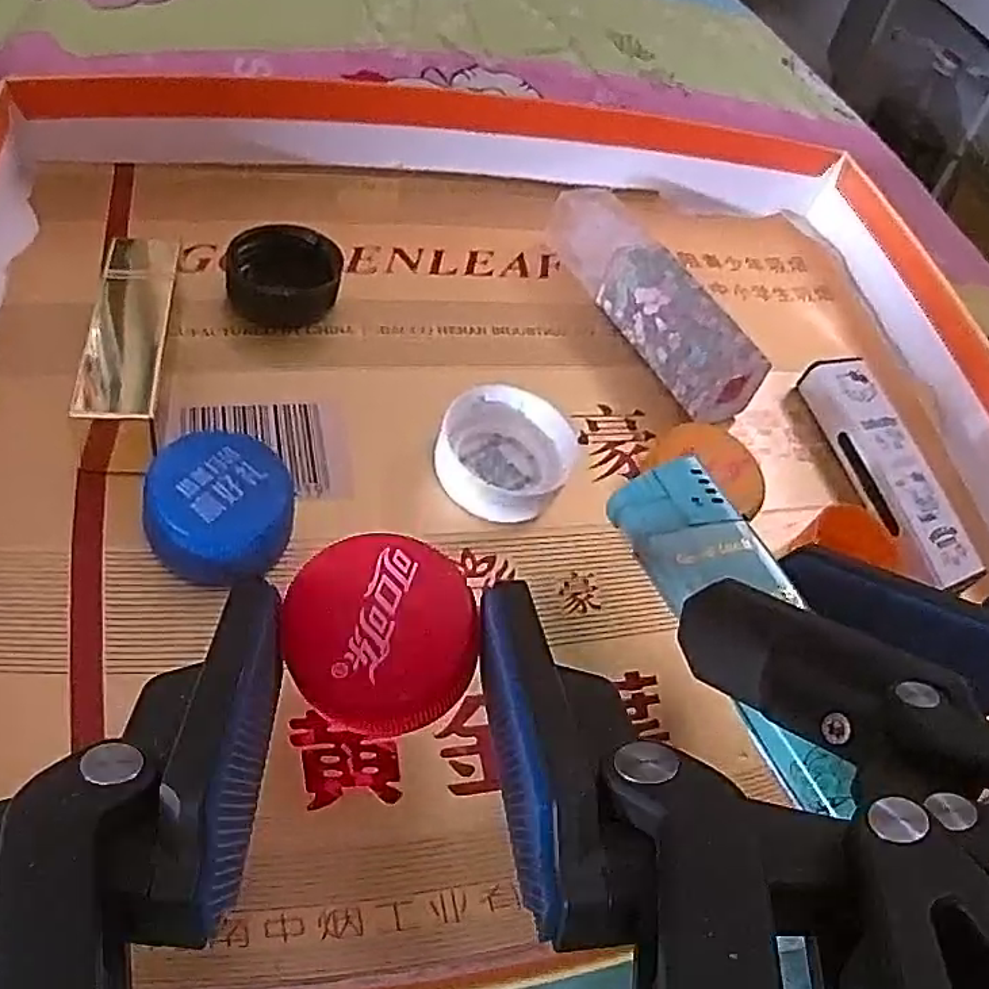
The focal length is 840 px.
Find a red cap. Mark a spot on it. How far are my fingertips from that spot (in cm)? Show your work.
Where the fingertips would meet: at (386, 603), depth ≈ 13.1 cm
Red cap: at (375, 617), depth ≈ 11.6 cm
Ahead = object depth - fingertip depth = 11.6 - 13.1 = -1.5 cm
Right of the fingertips ≈ -0.2 cm
Down from the fingertips ≈ -0.2 cm
Distance = √(ahead² + right² + down²) = √((-1.5)² + (-0.2)² + (-0.2)²) = 1.5 cm
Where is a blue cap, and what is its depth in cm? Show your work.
Location: (217, 508)
Opposite edges: (218, 432), (218, 585)
Apparent span = 585 - 432 = 153 px
Actual span ≈ 3.0 cm
Depth = focal length × actual span / apparent span = 840 × 3.0 / 153 = 16.5 cm
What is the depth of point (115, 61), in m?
0.293
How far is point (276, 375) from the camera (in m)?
0.197
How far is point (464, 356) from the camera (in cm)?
21.2
